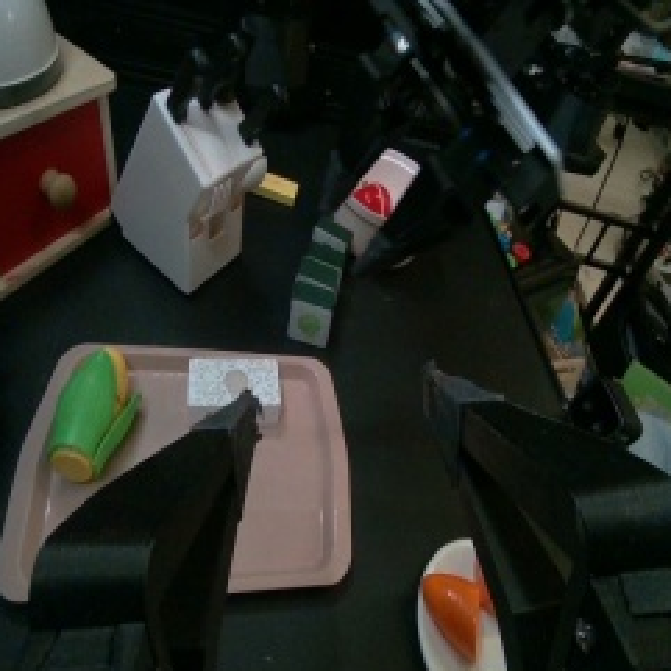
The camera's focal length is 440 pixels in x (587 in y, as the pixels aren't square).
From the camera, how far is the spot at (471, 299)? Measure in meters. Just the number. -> 0.523
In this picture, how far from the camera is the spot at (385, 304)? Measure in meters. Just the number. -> 0.487
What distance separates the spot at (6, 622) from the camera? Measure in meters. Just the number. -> 0.265
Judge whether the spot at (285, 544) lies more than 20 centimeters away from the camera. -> Yep
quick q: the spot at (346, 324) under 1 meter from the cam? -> Yep
